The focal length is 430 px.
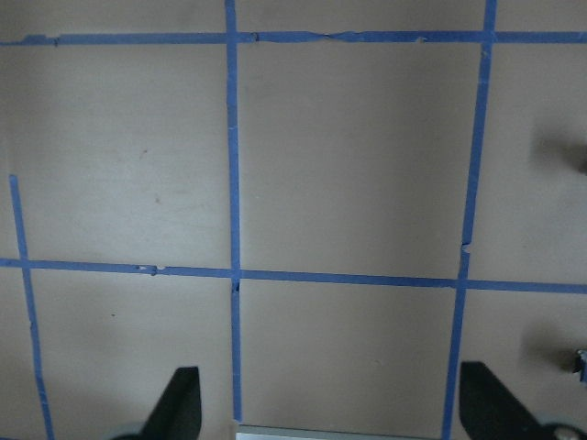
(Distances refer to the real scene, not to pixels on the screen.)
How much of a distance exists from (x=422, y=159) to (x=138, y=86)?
0.955 feet

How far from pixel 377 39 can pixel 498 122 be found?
138mm

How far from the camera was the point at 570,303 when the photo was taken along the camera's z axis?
438 mm

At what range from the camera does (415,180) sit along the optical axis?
1.387 feet

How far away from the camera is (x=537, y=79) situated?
0.389 metres

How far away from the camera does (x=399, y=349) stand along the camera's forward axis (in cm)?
46.9

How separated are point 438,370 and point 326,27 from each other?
37.6 cm

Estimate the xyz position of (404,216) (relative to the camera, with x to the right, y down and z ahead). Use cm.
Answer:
(11.2, -0.5, 43.3)

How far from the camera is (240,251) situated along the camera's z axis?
0.459 metres

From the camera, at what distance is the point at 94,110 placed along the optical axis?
43.7cm

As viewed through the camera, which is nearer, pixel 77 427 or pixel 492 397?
pixel 492 397

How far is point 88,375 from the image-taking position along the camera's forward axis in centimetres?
51.5

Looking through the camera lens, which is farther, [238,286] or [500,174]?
[238,286]

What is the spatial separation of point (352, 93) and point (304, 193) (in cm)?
10.8

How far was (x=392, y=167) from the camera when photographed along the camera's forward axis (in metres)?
0.422

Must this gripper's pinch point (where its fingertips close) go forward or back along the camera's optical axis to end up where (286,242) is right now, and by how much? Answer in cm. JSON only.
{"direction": "forward", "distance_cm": 29.1}

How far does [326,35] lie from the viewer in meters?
0.398

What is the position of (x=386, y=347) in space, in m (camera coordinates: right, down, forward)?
(0.101, 0.139, 0.470)

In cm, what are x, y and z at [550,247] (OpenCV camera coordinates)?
(25.7, 2.7, 42.6)

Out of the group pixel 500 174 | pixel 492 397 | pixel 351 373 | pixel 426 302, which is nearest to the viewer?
pixel 492 397

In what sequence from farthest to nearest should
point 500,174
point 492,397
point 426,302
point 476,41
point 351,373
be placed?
point 351,373, point 426,302, point 500,174, point 476,41, point 492,397

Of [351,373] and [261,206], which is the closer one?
[261,206]

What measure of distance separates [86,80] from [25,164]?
118mm

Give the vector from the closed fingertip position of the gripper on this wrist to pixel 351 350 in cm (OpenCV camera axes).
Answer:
(5.1, 8.6, 31.4)

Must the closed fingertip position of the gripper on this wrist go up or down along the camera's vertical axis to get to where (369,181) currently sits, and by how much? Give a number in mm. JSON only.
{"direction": "up", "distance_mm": 98}

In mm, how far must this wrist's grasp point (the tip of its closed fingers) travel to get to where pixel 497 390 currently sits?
61

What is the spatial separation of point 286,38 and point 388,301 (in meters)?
0.285
